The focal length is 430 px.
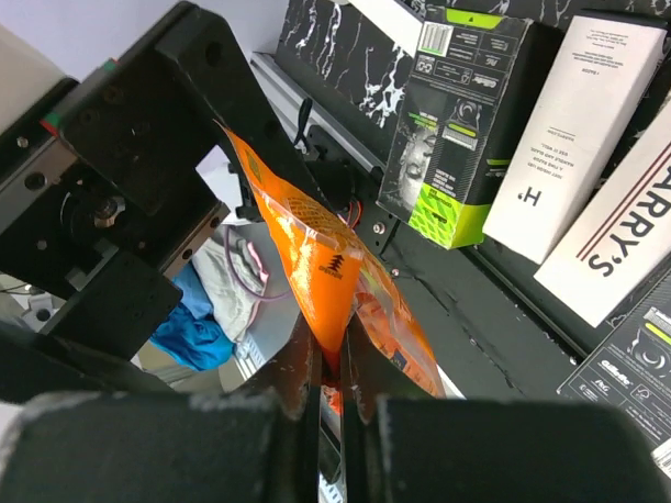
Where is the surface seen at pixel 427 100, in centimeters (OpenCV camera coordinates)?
(7.9, -12.9, 36.8)

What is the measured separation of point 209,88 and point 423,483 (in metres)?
0.133

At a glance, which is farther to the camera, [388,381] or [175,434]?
[388,381]

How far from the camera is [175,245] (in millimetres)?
194

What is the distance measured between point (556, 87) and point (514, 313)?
0.191 m

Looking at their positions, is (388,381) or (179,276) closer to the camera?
(388,381)

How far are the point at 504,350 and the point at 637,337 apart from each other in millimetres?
143

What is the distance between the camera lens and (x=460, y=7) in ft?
1.278

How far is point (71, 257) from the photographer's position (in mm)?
161

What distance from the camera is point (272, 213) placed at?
0.106 metres

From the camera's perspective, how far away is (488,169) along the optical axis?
0.343 m

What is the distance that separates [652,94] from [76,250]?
34.7 centimetres

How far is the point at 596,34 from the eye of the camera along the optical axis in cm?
27.6

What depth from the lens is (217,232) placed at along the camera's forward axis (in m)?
0.787

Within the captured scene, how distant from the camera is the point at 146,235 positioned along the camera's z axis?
18.5cm

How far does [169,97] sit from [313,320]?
0.095 meters

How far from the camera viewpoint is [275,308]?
748 mm

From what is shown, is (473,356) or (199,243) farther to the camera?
(473,356)

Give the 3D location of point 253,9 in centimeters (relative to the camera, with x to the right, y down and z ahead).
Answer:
(-12.3, -36.2, 64.5)

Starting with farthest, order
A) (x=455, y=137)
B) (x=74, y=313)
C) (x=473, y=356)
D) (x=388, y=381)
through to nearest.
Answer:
1. (x=473, y=356)
2. (x=455, y=137)
3. (x=74, y=313)
4. (x=388, y=381)

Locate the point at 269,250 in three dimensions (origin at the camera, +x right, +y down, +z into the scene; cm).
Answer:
(-11.2, -0.1, 73.3)

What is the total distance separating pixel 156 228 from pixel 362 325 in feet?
0.380

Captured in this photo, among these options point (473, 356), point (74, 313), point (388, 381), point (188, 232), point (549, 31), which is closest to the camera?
point (388, 381)
